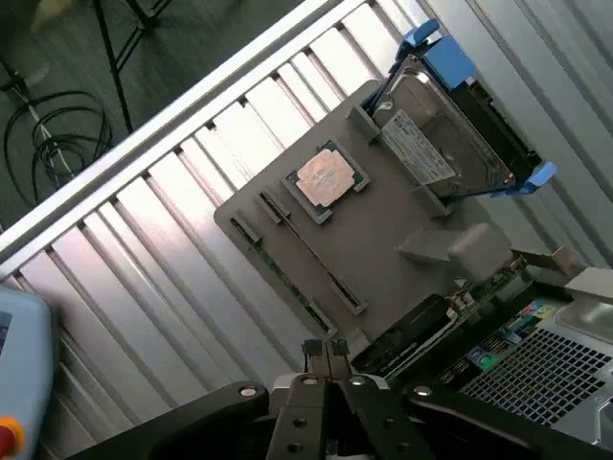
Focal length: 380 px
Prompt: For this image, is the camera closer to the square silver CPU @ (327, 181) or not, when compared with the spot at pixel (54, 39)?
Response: yep

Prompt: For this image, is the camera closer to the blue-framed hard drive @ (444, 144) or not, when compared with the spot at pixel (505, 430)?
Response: nope

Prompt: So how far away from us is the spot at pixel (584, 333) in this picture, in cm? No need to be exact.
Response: about 28 centimeters

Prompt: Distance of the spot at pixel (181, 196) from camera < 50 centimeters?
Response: yep

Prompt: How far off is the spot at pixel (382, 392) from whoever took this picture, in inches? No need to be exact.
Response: about 4 inches

